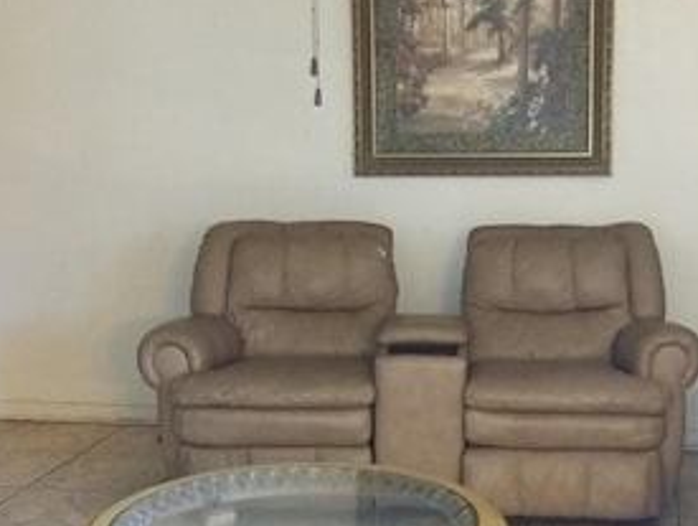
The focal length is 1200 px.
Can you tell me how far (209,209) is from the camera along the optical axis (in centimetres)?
524

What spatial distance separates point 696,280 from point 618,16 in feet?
3.66

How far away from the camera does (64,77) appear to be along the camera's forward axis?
5.32 m

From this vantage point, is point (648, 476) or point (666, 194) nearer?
point (648, 476)

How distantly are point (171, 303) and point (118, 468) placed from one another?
2.79 feet

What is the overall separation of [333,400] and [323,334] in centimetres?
56

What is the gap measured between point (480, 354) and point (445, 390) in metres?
0.43

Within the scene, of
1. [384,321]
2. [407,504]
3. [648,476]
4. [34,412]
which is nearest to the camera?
[407,504]

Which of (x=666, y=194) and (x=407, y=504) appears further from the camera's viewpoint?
(x=666, y=194)

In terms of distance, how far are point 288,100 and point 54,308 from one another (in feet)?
4.68

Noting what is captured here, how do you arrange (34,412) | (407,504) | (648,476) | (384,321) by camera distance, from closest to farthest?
(407,504) → (648,476) → (384,321) → (34,412)

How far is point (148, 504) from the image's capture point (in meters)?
3.00

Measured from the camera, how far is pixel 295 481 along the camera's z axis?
10.5 feet

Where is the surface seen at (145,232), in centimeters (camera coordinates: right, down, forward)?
(-88, -13, 532)

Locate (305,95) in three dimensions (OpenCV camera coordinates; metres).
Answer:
(-0.18, -0.70, 5.08)

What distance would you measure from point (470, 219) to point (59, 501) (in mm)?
1947

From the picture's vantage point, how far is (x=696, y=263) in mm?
4807

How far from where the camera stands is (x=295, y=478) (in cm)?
322

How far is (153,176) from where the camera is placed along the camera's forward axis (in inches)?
208

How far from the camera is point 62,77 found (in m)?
5.32

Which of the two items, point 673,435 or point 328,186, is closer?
point 673,435

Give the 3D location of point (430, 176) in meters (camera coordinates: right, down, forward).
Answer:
(0.34, -0.36, 4.98)

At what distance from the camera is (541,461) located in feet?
12.8
